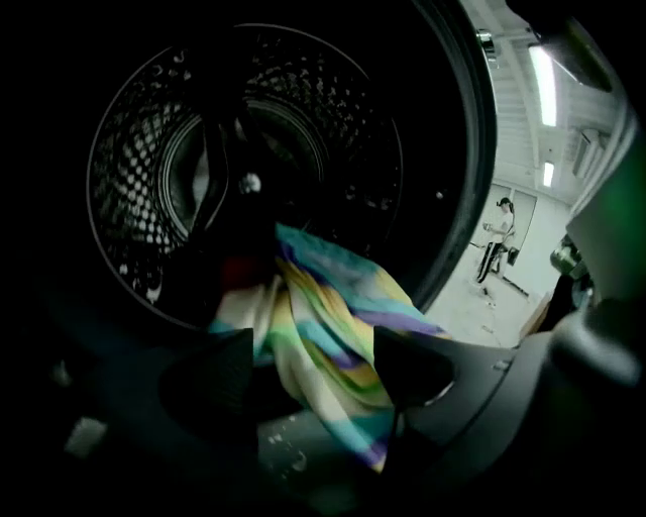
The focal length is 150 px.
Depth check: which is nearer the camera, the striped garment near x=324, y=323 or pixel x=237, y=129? The striped garment near x=324, y=323.
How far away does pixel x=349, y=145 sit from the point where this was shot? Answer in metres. 0.329 m.
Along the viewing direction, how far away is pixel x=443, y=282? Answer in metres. 0.210 m.
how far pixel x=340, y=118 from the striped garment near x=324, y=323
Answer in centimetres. 41.7 cm.
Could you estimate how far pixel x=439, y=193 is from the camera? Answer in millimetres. 138 mm.
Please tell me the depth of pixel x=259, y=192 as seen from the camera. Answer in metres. 0.442 m.
